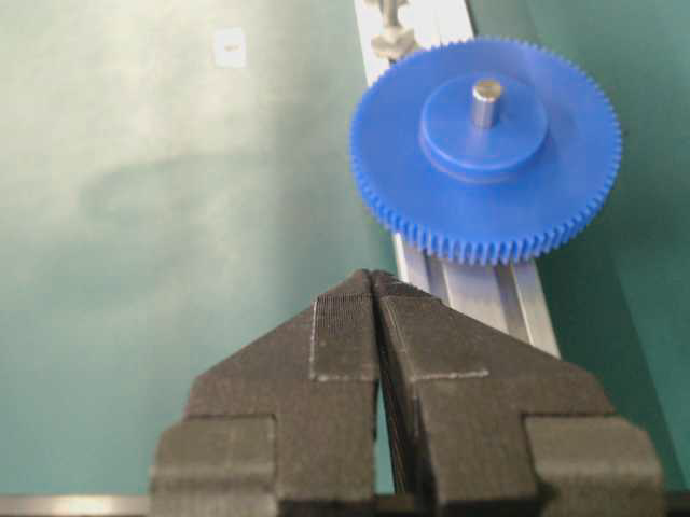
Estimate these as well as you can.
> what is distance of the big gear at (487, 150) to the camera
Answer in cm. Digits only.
29.7
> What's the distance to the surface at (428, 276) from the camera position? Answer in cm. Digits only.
32.5
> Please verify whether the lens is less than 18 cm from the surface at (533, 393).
Yes.
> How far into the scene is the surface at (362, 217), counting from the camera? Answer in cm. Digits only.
36.0
